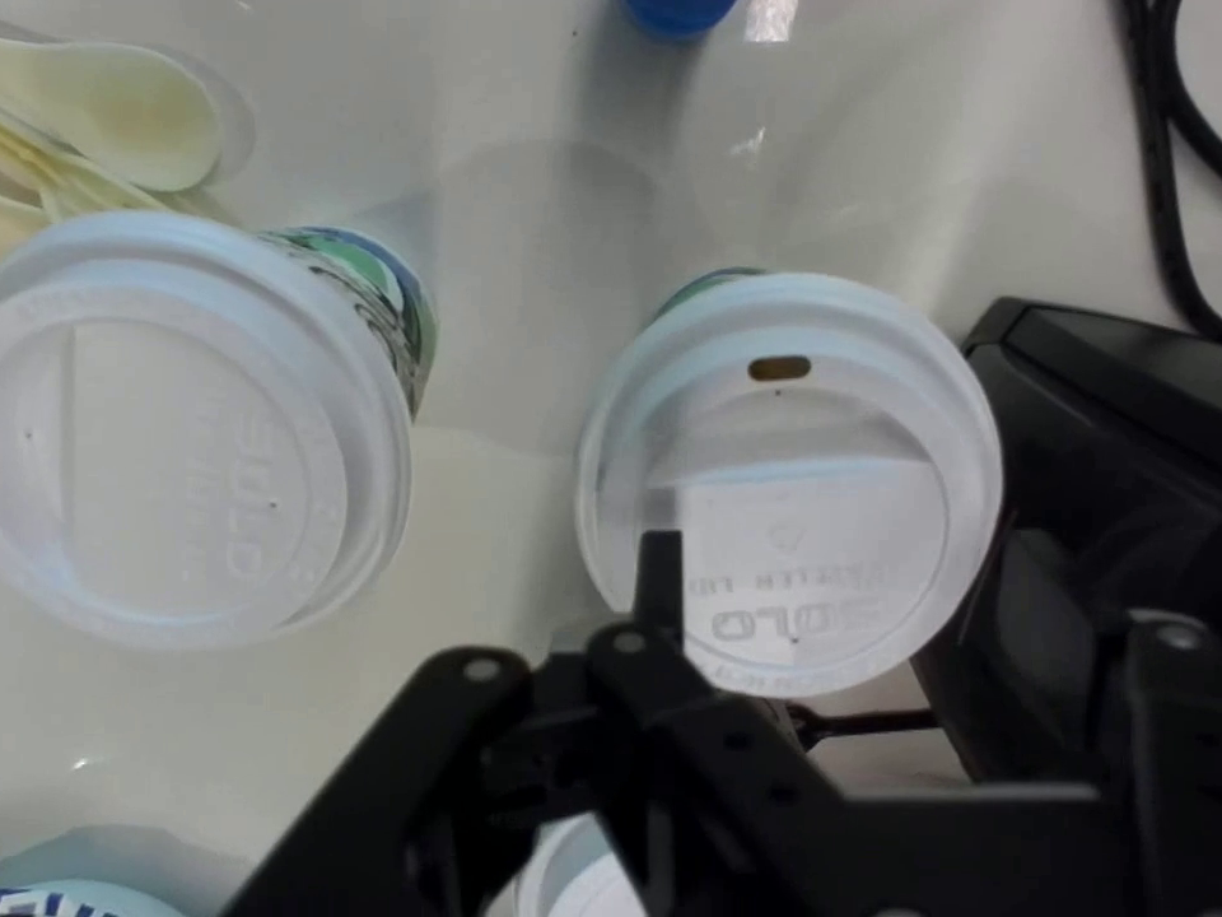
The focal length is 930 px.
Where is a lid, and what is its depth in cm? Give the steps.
Location: (791, 431)
Opposite edges: (625, 354), (957, 604)
Size in pixels = √((957 − 625)² + (604 − 354)²) = 416 px
Real size ≈ 8.6 cm
Distance = focal length × real size ÷ size in pixels = 930 × 8.6 ÷ 416 = 19.2 cm
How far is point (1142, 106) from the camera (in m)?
0.278
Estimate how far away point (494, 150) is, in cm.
27.5
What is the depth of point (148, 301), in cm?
16.4
